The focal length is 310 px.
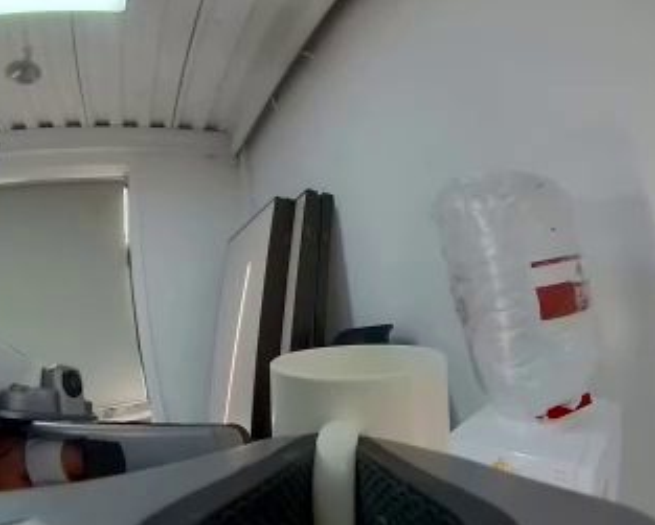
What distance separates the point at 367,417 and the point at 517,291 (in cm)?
47.3

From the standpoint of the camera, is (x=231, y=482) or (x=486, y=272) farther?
(x=486, y=272)

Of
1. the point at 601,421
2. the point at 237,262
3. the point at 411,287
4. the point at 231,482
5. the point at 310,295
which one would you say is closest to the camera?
the point at 231,482

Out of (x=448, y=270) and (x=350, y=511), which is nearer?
(x=350, y=511)

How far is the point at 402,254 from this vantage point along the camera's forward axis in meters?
1.216

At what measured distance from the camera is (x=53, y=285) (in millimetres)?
1958

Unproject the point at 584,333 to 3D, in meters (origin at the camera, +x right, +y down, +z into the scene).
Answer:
(0.421, 0.111, 0.420)

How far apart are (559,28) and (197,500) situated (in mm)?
1152

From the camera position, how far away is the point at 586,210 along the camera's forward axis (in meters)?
0.658

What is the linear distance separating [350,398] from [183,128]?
9.602 feet

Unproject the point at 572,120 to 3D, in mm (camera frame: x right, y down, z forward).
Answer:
(637, -388, 672)

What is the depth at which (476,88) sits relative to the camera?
2.996 feet

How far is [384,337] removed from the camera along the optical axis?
1151mm

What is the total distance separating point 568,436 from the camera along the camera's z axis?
0.394m

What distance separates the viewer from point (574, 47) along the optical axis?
2.068 feet

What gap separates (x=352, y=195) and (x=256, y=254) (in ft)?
1.878

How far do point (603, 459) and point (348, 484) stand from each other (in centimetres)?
54.1

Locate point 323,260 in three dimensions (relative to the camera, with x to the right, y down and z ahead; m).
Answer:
(-0.021, -0.011, 1.512)

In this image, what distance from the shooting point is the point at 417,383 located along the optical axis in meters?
0.108

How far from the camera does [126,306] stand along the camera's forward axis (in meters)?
2.193

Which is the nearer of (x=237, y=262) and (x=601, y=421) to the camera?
(x=601, y=421)

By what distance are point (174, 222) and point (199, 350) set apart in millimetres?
994

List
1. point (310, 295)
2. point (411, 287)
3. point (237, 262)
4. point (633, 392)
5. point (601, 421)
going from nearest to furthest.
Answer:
point (601, 421)
point (633, 392)
point (411, 287)
point (310, 295)
point (237, 262)
